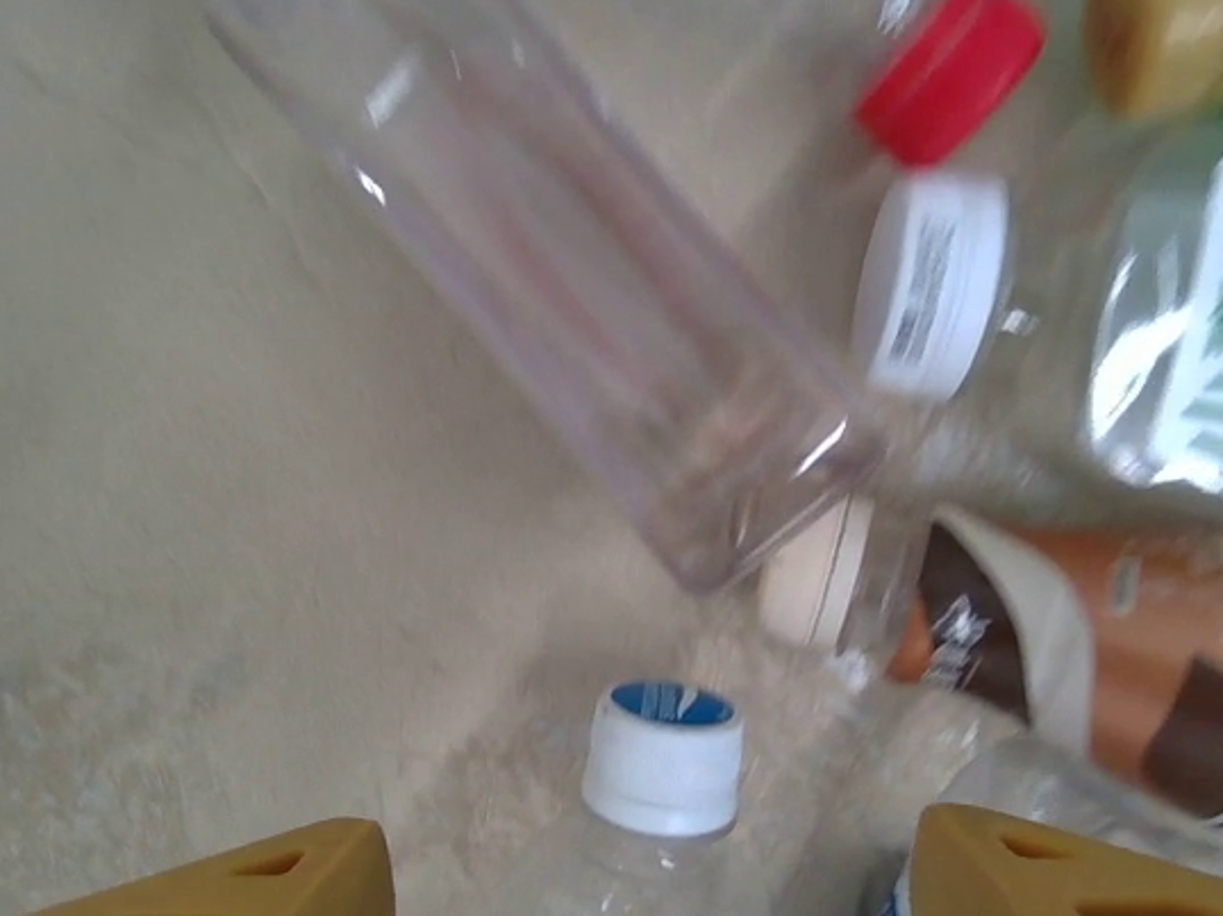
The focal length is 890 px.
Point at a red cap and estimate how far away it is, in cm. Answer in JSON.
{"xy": [953, 69], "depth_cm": 14.7}
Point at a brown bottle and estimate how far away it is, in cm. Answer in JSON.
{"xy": [1158, 653], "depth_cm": 15.2}
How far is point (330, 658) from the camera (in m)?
0.215
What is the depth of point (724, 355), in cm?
14.1
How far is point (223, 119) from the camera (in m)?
0.194
